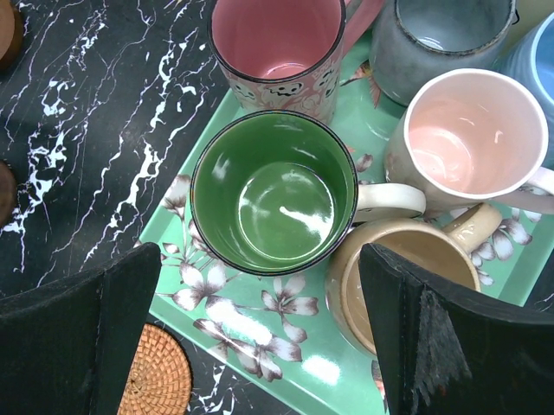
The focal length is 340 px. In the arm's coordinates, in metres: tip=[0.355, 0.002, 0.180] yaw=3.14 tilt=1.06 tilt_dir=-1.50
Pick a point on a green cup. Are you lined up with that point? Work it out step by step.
Green cup: pixel (275, 202)
Spot straight below the gripper: (285, 260)
Gap right in the image ~ -0.008 m
Gap up in the image ~ 0.050 m
Image right, in the arm's axes = (cos(yaw), sin(yaw)) = (cos(3.14), sin(3.14)) = (-1.000, 0.002)
Image up, in the arm's axes = (-sin(yaw), cos(yaw)) = (-0.002, -1.000)
Move = gap right * image right + gap up * image up = -0.008 * (-1.000, 0.002) + 0.050 * (-0.002, -1.000) = (0.008, -0.050) m
New position = tip + move = (0.355, 0.002) + (0.008, -0.050) = (0.363, -0.048) m
Distance to move = sqrt(0.008**2 + (-0.050)**2) = 0.051 m
Lined up (within 0.02 m)? 0.051 >= 0.02, so no
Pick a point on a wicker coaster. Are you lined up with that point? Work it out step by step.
Wicker coaster: pixel (158, 386)
Spot straight below the gripper: (285, 260)
Gap right in the image ~ -0.116 m
Gap up in the image ~ -0.111 m
Image right, in the arm's axes = (cos(yaw), sin(yaw)) = (cos(3.14), sin(3.14)) = (-1.000, 0.002)
Image up, in the arm's axes = (-sin(yaw), cos(yaw)) = (-0.002, -1.000)
Move = gap right * image right + gap up * image up = -0.116 * (-1.000, 0.002) + (-0.111) * (-0.002, -1.000) = (0.116, 0.111) m
New position = tip + move = (0.355, 0.002) + (0.116, 0.111) = (0.471, 0.113) m
Distance to move = sqrt(0.116**2 + 0.111**2) = 0.161 m
Lined up (within 0.02 m)? 0.161 >= 0.02, so no
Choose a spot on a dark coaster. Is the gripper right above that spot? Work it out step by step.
Dark coaster: pixel (9, 190)
Spot straight below the gripper: (285, 260)
Gap right in the image ~ -0.282 m
Gap up in the image ~ 0.072 m
Image right, in the arm's axes = (cos(yaw), sin(yaw)) = (cos(3.14), sin(3.14)) = (-1.000, 0.002)
Image up, in the arm's axes = (-sin(yaw), cos(yaw)) = (-0.002, -1.000)
Move = gap right * image right + gap up * image up = -0.282 * (-1.000, 0.002) + 0.072 * (-0.002, -1.000) = (0.282, -0.073) m
New position = tip + move = (0.355, 0.002) + (0.282, -0.073) = (0.637, -0.071) m
Distance to move = sqrt(0.282**2 + (-0.073)**2) = 0.291 m
Lined up (within 0.02 m)? 0.291 >= 0.02, so no
